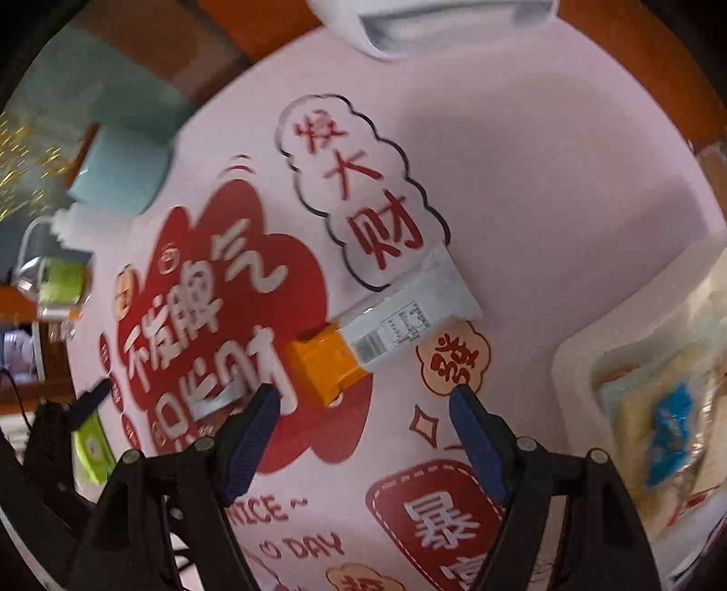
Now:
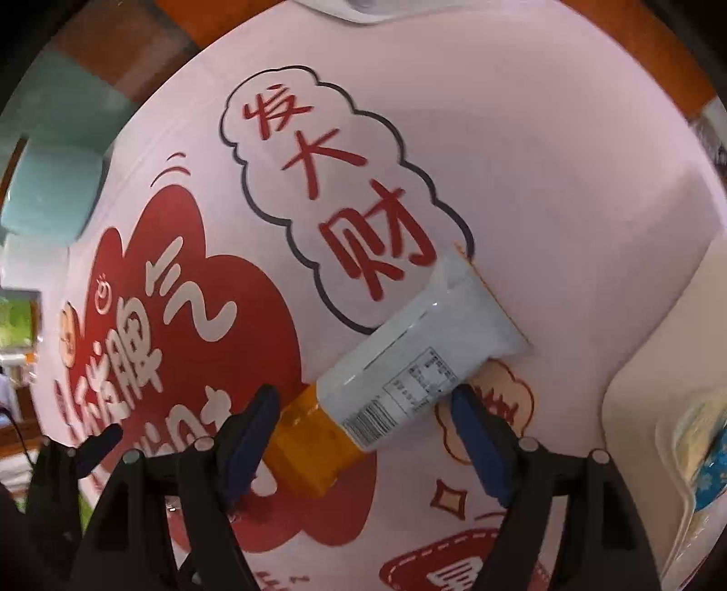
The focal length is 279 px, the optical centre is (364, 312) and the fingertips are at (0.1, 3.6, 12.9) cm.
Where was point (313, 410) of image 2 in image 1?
[331, 341]
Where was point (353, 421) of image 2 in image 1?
[359, 349]
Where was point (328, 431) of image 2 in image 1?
[340, 352]
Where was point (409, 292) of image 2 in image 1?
[403, 265]
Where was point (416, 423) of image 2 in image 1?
[402, 354]
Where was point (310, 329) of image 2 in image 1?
[336, 286]
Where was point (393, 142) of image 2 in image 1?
[402, 163]
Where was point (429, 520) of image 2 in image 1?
[408, 444]
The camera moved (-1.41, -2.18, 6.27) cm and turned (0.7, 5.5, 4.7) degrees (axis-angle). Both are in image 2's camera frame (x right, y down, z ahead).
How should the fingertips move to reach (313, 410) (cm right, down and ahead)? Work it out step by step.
Match in image 1: (331, 341)
Lens distortion: too large to triangulate
Depth by eye ≈ 11.5 cm
Right of the camera ≈ -2.2 cm
Down from the camera ≈ 4.3 cm
From the fingertips = (right, down, depth) - fingertips = (-2.2, 4.3, 11.5) - (0.1, 3.6, 12.9) = (-2.3, 0.7, -1.4) cm
Between the fingers? maybe
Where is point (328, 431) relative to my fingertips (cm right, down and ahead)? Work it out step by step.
Match in image 1: (340, 352)
Lens distortion: too large to triangulate
Depth by eye ≈ 11.3 cm
Right of the camera ≈ -1.6 cm
Down from the camera ≈ 5.2 cm
From the fingertips = (right, down, depth) - fingertips = (-1.6, 5.2, 11.3) - (0.1, 3.6, 12.9) = (-1.7, 1.6, -1.6) cm
Between the fingers? maybe
